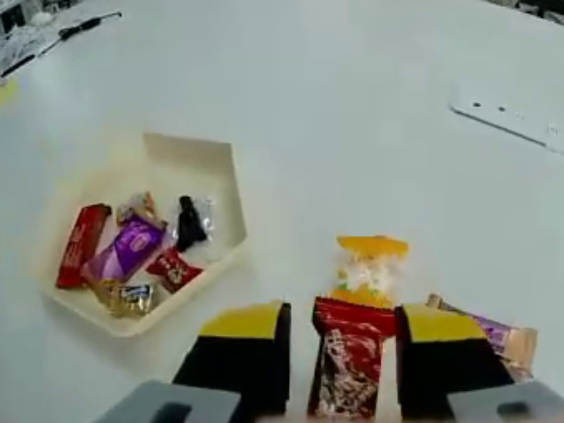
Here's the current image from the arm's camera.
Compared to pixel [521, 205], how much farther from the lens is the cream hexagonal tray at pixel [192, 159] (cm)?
6.7 cm
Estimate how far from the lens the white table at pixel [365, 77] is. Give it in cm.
43.9 cm
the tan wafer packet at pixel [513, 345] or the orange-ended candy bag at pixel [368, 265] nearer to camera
the tan wafer packet
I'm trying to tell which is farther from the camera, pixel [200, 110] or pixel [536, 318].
pixel [200, 110]
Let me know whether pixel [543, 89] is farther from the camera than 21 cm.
yes
